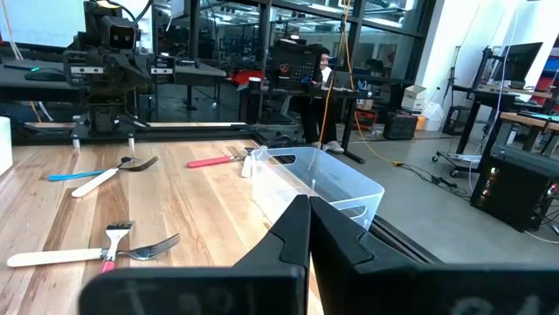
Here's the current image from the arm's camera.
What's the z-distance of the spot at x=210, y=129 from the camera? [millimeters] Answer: 821 millimeters
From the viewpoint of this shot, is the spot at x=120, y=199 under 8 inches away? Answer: No
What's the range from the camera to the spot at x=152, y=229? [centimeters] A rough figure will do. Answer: 38 centimeters
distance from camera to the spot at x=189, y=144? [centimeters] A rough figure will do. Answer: 72 centimeters
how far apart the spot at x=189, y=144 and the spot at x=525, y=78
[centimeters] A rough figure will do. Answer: 345 centimeters
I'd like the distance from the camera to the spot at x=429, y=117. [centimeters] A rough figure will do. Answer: 547 centimeters
